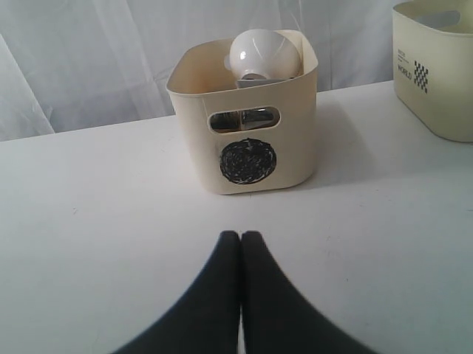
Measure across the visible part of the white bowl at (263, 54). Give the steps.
Physical size: about 10.2 cm
Edge pixels: (230, 54), (298, 54)
Size in the image = 298 - 230 = 68 px
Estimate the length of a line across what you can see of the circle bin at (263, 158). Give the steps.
Physical size: about 15.5 cm
Edge pixels: (180, 124), (315, 104)
Size in the image = sqrt((315 - 180)^2 + (124 - 104)^2) = 136 px
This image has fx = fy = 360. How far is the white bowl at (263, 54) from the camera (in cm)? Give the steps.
Distance from the camera = focal length * physical size / size in the image = 360 * 10.2 / 68 = 54.0 cm
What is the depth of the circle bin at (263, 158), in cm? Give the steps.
Distance from the camera = focal length * physical size / size in the image = 360 * 15.5 / 136 = 41.0 cm
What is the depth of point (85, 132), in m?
0.734
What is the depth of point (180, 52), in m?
0.740
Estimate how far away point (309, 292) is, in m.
0.316
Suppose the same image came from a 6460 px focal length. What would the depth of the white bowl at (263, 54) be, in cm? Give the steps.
Distance from the camera = focal length * physical size / size in the image = 6460 * 10.2 / 68 = 969.0 cm
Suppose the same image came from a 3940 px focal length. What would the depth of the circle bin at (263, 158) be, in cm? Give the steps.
Distance from the camera = focal length * physical size / size in the image = 3940 * 15.5 / 136 = 449.0 cm
